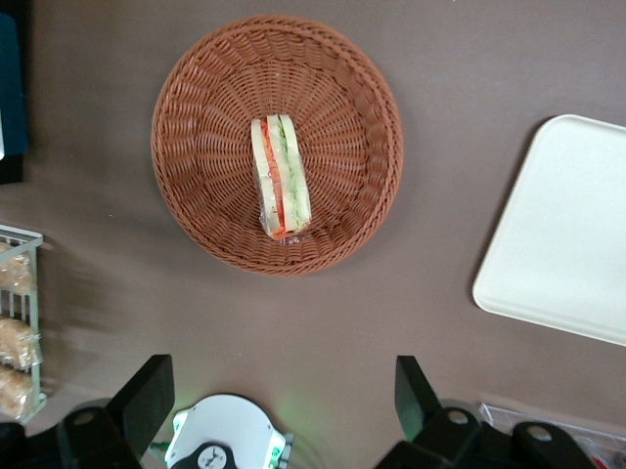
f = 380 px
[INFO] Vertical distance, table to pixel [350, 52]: 5.1 cm.
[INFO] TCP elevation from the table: 35.6 cm.
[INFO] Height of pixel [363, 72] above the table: 5.8 cm.
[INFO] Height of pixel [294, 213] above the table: 11.3 cm.
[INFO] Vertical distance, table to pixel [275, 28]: 5.5 cm.
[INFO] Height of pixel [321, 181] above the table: 1.6 cm.
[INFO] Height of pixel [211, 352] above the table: 0.0 cm.
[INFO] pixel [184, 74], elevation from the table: 5.0 cm.
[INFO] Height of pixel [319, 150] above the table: 1.8 cm.
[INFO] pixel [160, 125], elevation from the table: 5.3 cm.
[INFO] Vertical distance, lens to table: 49.4 cm.
